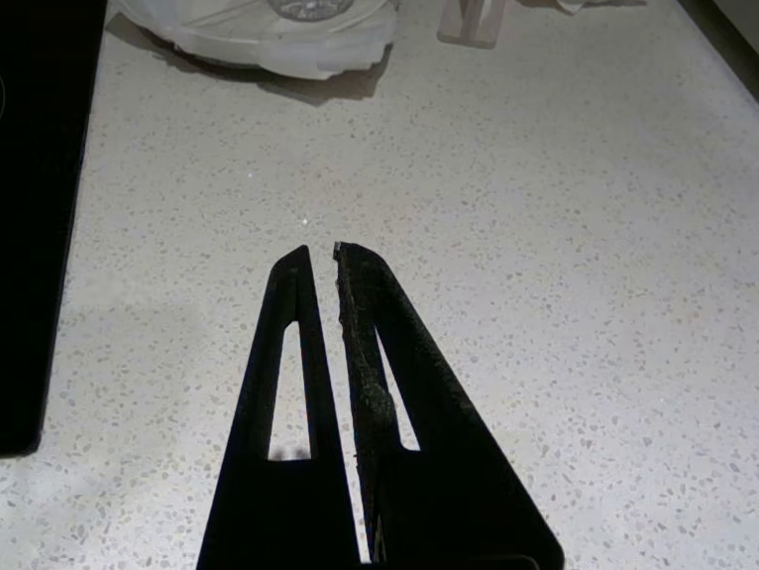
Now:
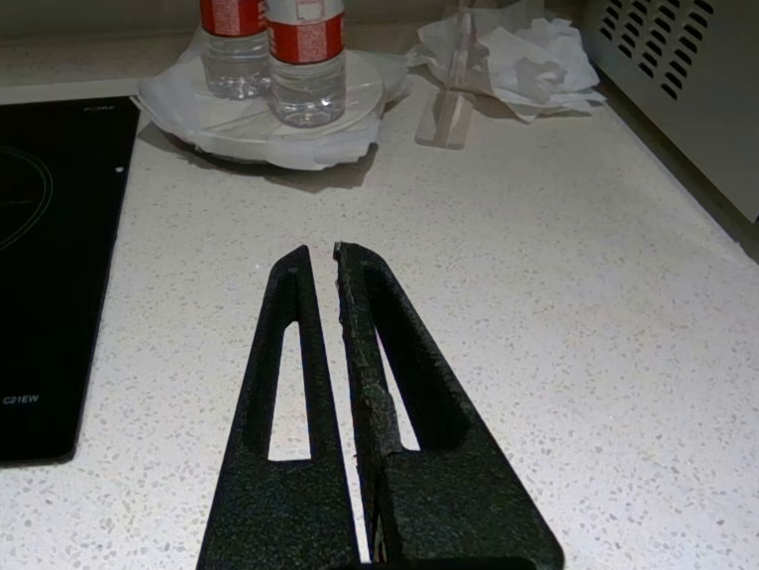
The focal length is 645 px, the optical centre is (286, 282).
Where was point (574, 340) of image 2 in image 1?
[621, 301]
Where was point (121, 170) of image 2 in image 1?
[87, 74]
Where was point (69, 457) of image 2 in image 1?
[34, 448]
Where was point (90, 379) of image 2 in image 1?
[55, 348]
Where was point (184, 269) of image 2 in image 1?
[164, 205]
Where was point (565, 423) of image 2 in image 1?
[609, 408]
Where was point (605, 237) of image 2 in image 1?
[661, 166]
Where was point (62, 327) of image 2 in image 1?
[21, 282]
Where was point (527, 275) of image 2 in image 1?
[568, 215]
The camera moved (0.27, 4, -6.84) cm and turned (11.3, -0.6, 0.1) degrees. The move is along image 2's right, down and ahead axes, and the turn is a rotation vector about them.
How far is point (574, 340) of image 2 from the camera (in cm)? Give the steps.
In image 1: (621, 301)
Lens distortion: small
Corrected for the turn = (621, 301) rotated by (-11.3, 0.6, -0.1) degrees = (639, 431)
Parallax in y = 431 − 340 = 91 px
Pixels from centre = 431 − 282 = 149 px
Depth = (focal length × move down − pixels from centre × move ahead) / parallax = (645 × 4 − 149 × (-6.84)) / 91 = (2580 − (-1019.16)) / 91 = 3599.16 / 91 = 39.6 cm
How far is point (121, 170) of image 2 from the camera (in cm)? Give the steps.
In image 1: (87, 74)
Lens distortion: small
Corrected for the turn = (87, 74) rotated by (-11.3, 0.6, -0.1) degrees = (102, 208)
Parallax in y = 208 − 170 = 38 px
Pixels from centre = 208 − 282 = -74 px
Depth = (focal length × move down − pixels from centre × move ahead) / parallax = (645 × 4 − (-74) × (-6.84)) / 38 = (2580 − 506.16) / 38 = 2073.84 / 38 = 54.6 cm
